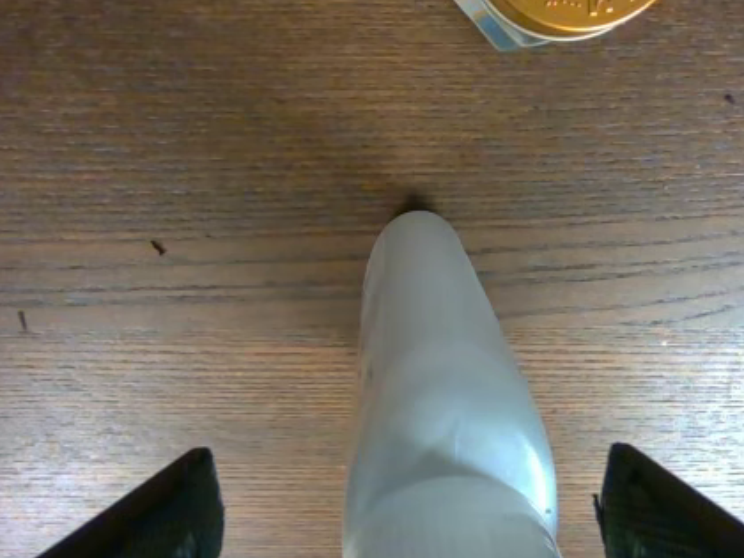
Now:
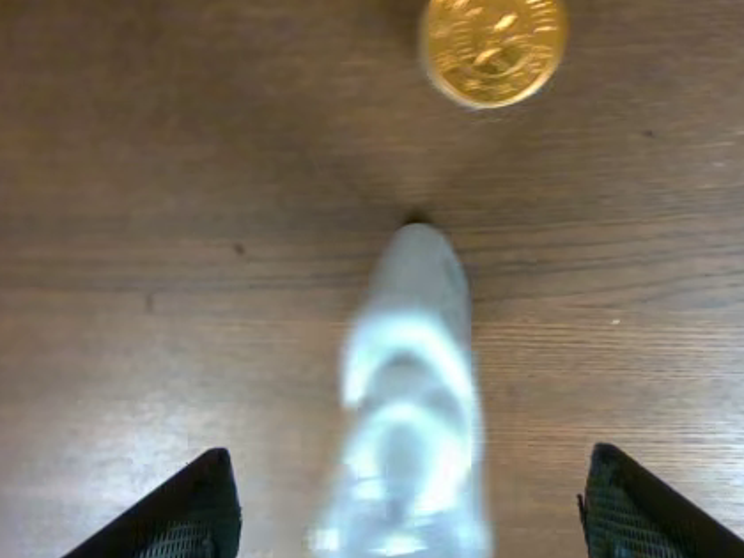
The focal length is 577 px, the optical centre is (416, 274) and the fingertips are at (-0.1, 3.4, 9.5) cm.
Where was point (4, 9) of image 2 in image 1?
out of view
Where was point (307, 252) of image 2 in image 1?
[257, 251]
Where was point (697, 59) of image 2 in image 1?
out of view
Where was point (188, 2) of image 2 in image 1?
out of view
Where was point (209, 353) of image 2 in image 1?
[117, 391]
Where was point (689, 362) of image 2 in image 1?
out of view
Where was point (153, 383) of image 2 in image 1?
[32, 434]
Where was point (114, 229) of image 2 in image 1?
out of view
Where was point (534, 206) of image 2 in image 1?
[572, 192]
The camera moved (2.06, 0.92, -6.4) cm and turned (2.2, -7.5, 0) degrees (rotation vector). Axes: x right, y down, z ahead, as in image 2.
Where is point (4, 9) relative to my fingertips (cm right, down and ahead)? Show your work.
Same point in image 1: out of view, so can't triangulate
Estimated depth: about 21.8 cm
Right of the camera: about -15.8 cm
Down from the camera: about -10.2 cm
Offset = (right, down, depth) - fingertips = (-15.8, -10.2, 21.8) - (-0.1, 3.4, 9.5) = (-15.7, -13.6, 12.3) cm
Would closing now pinch that exact spot? no
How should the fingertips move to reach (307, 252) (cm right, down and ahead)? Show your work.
Same point in image 1: (257, 251)
Lens distortion: small
Corrected for the turn = (257, 251) rotated by (-2.2, 7.5, 0) degrees = (336, 274)
Shift in x = 336 - 307 = 29 px
Pixels from centre = 336 - 416 = -80 px
Depth = (focal length * move right - pixels from centre * move ahead) / shift = (577 * 2.06 - (-80) * (-6.4)) / 29 = (1188.62 - 512) / 29 = 676.62 / 29 = 23.3 cm
Right of the camera = (x - centre x) * depth / focal length = (307 - 416) * 23.3 / 577 = -4.4 cm
Down from the camera = (y - centre y) * depth / focal length = (252 - 274) * 23.3 / 577 = -0.9 cm
Offset = (right, down, depth) - fingertips = (-4.4, -0.9, 23.3) - (-0.1, 3.4, 9.5) = (-4.3, -4.3, 13.8) cm
Would closing now pinch that exact spot? no
